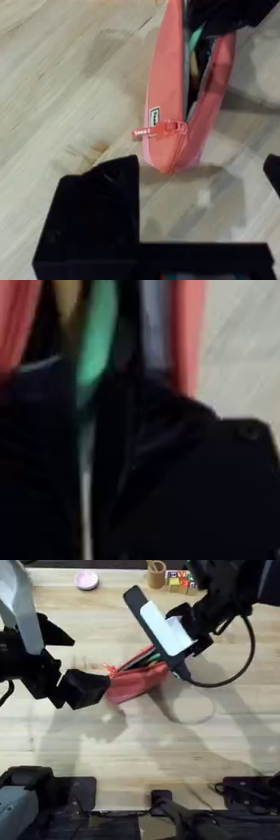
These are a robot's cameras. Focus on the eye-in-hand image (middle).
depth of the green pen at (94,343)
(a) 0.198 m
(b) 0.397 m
(a) 0.198 m
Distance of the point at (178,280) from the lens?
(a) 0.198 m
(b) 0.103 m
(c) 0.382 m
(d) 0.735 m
(a) 0.198 m
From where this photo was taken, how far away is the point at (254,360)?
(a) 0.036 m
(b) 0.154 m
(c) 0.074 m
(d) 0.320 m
(d) 0.320 m
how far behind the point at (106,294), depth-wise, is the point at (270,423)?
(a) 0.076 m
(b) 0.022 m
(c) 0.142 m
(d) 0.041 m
(c) 0.142 m
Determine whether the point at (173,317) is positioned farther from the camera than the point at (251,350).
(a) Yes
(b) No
(b) No
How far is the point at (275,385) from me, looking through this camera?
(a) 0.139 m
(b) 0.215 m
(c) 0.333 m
(c) 0.333 m
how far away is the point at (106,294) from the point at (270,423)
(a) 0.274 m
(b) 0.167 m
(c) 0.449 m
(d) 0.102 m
(b) 0.167 m
